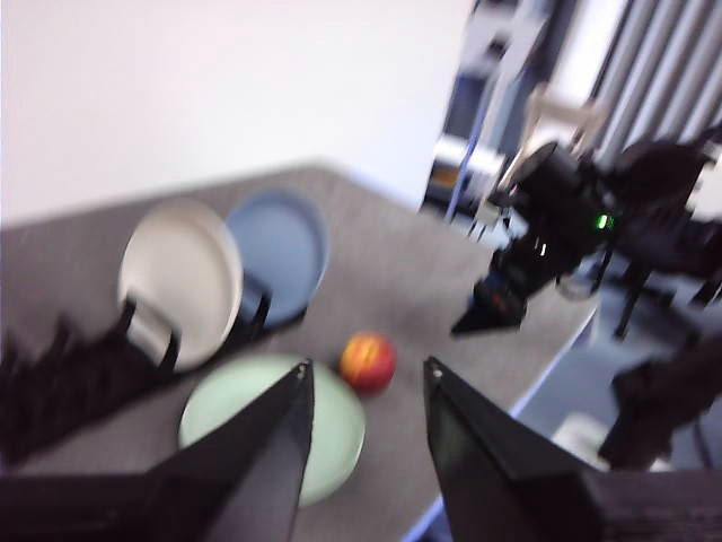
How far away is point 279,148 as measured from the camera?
1234mm

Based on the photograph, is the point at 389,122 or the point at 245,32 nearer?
the point at 245,32

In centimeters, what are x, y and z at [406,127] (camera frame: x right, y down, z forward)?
(11.8, -45.6, 161.7)

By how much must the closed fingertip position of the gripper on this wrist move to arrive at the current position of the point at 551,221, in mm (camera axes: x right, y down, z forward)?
(188, -81, 411)

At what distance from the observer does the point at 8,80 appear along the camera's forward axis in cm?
73.6

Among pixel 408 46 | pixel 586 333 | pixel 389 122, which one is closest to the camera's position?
pixel 586 333

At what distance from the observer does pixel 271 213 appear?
2.463 ft

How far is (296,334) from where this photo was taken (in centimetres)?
74.4

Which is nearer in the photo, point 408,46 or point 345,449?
point 345,449

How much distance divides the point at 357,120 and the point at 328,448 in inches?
40.45

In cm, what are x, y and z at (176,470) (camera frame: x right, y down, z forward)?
(-3.0, 3.1, 8.0)

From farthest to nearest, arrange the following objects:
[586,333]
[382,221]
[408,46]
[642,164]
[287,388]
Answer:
[408,46], [382,221], [586,333], [642,164], [287,388]

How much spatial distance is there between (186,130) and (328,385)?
0.636 metres

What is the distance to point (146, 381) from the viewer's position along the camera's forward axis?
1.963 feet

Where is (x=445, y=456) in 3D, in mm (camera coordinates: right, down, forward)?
(16, 40, 111)

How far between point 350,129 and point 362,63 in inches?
6.77

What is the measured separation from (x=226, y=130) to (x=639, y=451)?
3.072ft

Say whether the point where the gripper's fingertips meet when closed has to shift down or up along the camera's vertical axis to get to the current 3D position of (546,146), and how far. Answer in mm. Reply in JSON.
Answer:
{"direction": "up", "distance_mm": 159}

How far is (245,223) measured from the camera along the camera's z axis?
2.484 ft

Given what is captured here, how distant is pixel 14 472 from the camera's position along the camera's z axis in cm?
49.4

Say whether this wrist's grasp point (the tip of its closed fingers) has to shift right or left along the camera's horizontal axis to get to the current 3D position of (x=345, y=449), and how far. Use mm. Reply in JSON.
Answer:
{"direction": "left", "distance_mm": 28}

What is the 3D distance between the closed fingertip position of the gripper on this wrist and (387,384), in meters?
0.576

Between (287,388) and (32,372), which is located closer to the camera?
(287,388)

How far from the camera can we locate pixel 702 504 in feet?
0.173

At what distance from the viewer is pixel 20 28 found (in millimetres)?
716

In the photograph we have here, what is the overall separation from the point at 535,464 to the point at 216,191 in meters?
1.085

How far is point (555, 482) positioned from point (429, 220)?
1107 mm
